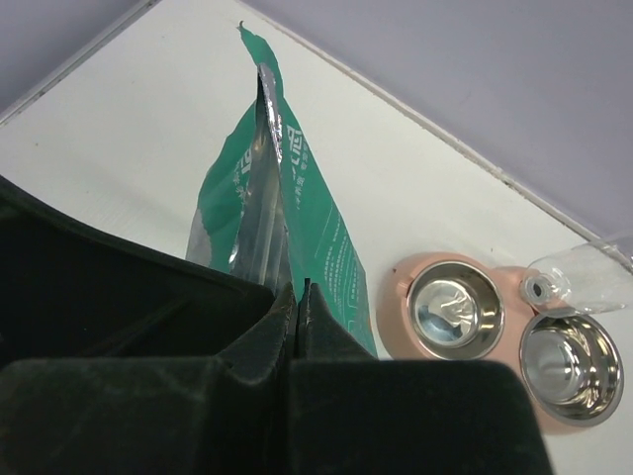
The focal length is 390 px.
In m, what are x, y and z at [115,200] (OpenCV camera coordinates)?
(-0.254, -0.049, 0.480)

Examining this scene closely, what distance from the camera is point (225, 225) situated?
219 mm

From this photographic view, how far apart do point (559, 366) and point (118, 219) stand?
22.86 inches

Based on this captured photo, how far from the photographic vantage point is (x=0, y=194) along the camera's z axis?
0.269ft

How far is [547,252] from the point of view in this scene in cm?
55.6

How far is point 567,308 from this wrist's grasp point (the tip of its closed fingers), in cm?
39.8

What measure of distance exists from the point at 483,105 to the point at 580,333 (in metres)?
0.320

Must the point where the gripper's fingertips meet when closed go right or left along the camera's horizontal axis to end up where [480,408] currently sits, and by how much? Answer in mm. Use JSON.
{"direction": "right", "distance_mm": 19}

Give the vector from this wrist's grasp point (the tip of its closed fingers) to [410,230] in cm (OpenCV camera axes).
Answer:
(13.2, -3.3, 38.3)

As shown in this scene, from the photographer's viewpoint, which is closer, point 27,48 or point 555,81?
point 555,81

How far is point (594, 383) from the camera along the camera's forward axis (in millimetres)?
466

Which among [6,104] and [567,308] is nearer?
[567,308]

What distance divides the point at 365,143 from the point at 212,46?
0.886 ft

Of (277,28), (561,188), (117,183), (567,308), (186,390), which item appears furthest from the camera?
(277,28)

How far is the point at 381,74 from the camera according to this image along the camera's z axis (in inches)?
22.74

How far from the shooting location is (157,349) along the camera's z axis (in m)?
0.112

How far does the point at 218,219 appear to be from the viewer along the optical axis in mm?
222

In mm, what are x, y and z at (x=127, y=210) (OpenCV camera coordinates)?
(-238, -36, 479)

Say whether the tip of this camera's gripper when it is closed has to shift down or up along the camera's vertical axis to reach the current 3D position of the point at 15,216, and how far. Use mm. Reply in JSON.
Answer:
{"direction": "up", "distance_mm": 25}

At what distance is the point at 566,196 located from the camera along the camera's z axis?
562 millimetres

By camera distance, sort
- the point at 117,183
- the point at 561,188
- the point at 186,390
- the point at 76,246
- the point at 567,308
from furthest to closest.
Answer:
1. the point at 561,188
2. the point at 117,183
3. the point at 567,308
4. the point at 76,246
5. the point at 186,390

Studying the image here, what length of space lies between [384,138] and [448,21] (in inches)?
6.64

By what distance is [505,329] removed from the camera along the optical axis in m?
0.455

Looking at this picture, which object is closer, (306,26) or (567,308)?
(567,308)

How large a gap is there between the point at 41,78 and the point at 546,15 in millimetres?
639

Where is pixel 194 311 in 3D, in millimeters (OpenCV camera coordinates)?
(-39, 22, 120)

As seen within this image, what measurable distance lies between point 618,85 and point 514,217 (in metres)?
0.206
